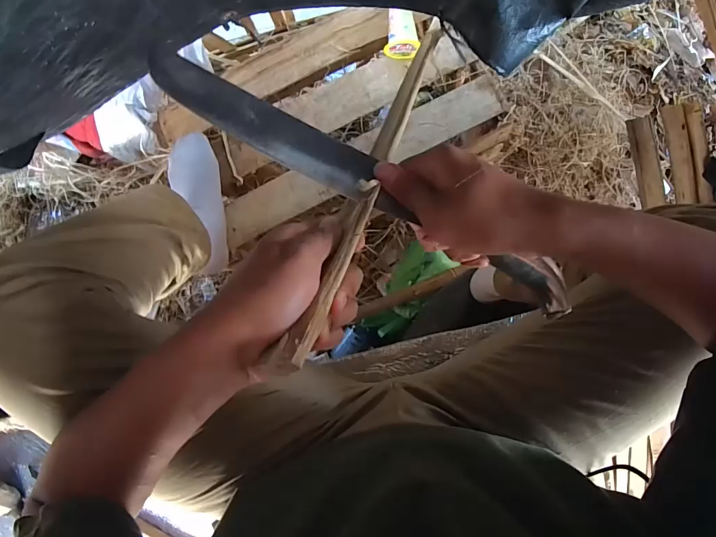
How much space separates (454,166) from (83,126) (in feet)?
2.080

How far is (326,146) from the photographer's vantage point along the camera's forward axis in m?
0.304

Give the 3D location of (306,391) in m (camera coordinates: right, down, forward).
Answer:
(-0.055, 0.133, 0.440)

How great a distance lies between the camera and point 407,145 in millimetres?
739

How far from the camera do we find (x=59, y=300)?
31.5cm

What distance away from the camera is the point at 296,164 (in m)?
0.305

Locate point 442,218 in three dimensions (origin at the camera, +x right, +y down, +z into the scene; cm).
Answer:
(5.6, -3.3, 27.3)

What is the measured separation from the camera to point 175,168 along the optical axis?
2.392 ft

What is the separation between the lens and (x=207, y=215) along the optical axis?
0.713 metres

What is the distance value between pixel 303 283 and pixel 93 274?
0.262m

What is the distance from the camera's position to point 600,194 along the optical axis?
1066mm

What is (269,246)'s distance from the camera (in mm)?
256

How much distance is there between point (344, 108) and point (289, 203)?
0.204 meters

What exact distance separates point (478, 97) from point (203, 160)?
1.718ft

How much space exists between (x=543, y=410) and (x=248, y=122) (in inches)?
14.84

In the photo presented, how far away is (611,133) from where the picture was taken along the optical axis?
987mm

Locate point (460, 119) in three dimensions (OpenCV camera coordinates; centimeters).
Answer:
(18.8, -26.9, 71.9)
